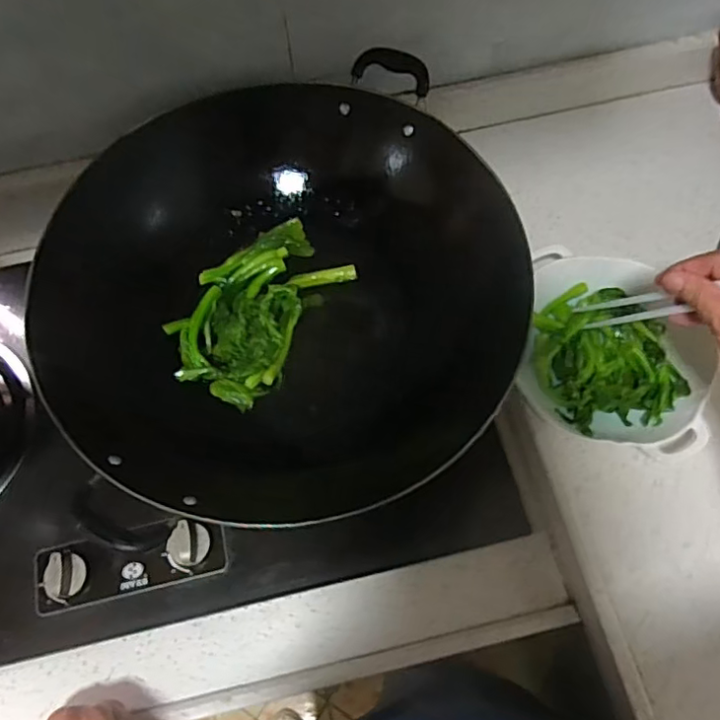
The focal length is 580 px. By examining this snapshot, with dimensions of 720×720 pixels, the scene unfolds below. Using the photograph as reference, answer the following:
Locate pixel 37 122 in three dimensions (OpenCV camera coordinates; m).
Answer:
(-0.333, -0.244, 0.597)

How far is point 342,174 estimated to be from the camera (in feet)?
2.03

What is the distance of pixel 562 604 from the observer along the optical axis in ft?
1.80

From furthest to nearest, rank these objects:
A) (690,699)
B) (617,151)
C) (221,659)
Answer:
1. (617,151)
2. (221,659)
3. (690,699)

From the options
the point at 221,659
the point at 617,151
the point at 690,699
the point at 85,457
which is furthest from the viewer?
the point at 617,151

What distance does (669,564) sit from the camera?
0.52 m

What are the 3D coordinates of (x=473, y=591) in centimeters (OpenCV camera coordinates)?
(11.0, 22.6, 56.2)

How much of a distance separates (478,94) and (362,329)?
13.02 inches

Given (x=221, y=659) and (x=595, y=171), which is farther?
(x=595, y=171)

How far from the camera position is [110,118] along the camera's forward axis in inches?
23.71

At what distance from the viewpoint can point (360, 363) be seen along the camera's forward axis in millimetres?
558

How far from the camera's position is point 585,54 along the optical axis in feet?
2.24

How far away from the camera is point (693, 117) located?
2.403ft

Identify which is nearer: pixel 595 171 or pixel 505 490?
pixel 505 490

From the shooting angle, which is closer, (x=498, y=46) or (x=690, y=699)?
(x=690, y=699)

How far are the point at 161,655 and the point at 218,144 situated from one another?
1.613 ft

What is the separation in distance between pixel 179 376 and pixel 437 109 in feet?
1.38

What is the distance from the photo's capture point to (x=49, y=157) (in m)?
0.63

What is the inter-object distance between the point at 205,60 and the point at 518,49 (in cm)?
34.2

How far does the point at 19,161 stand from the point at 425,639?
2.141 feet

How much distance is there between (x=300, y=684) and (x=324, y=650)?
3.7cm

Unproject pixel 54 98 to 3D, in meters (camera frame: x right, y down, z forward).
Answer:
(-0.305, -0.260, 0.578)

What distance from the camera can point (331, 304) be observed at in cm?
59.3
